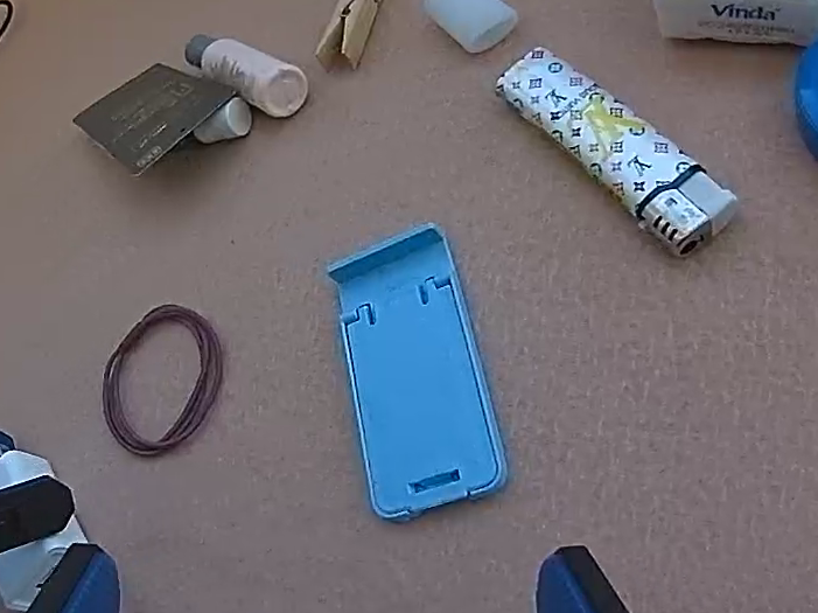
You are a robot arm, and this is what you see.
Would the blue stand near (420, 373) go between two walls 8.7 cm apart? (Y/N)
Y

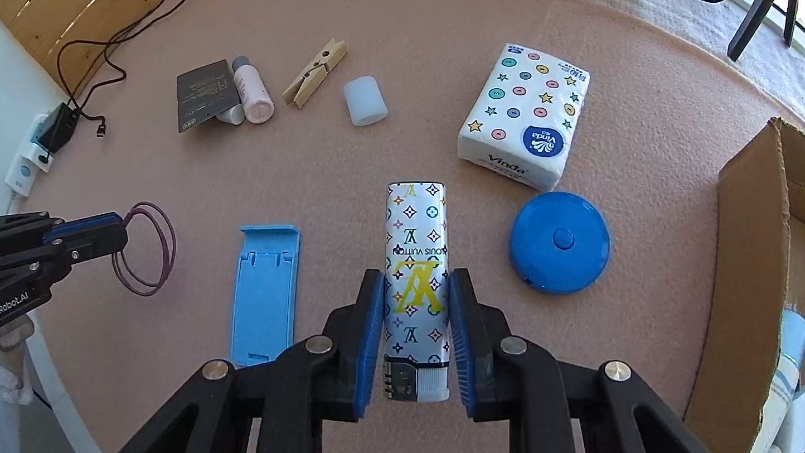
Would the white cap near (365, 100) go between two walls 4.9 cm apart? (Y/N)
Y

